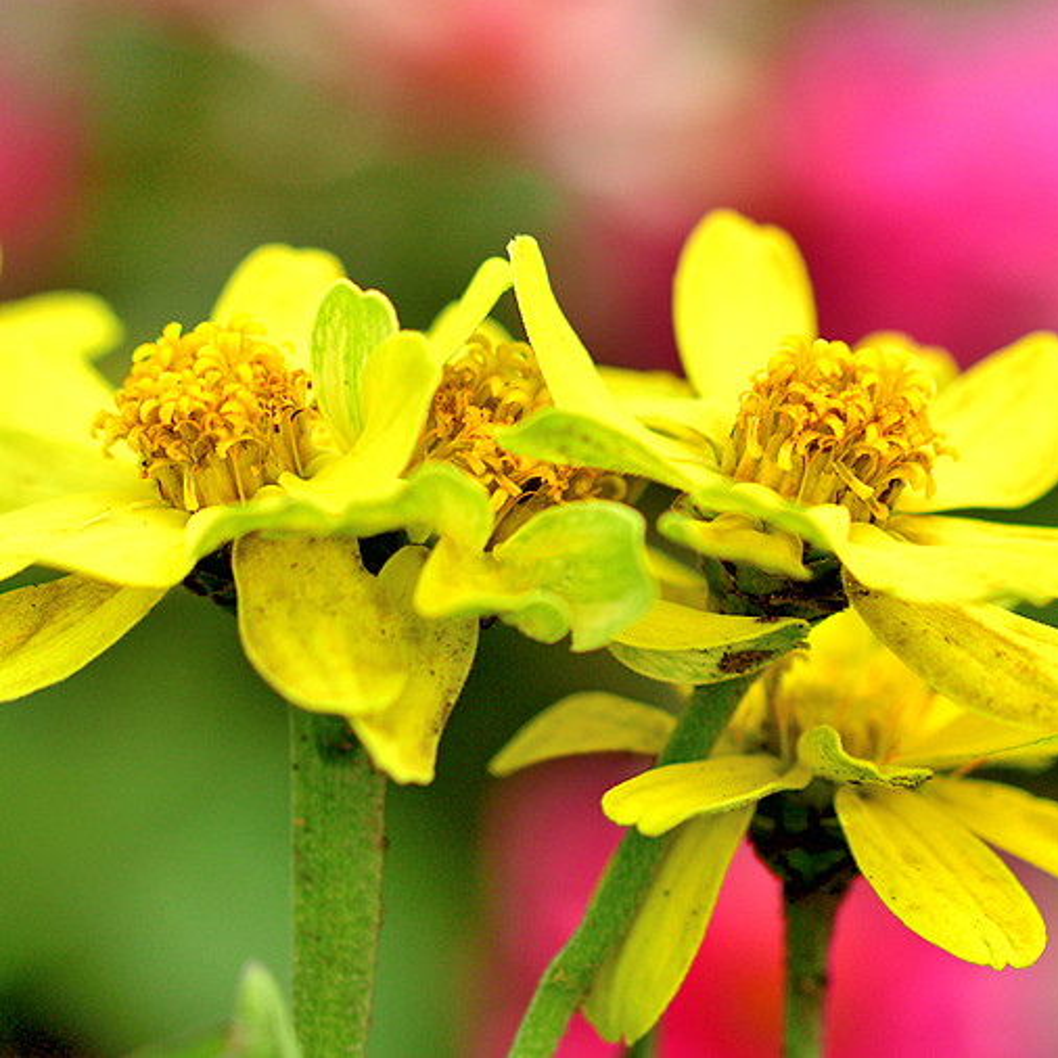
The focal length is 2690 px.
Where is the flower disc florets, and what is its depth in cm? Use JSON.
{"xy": [212, 412], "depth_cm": 13.1}
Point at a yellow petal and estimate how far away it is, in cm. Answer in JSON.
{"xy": [1017, 561], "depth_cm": 12.5}
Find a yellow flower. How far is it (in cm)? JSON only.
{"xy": [860, 475], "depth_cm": 14.1}
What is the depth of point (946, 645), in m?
0.128
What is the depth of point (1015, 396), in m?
0.156
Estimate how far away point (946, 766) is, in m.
0.139
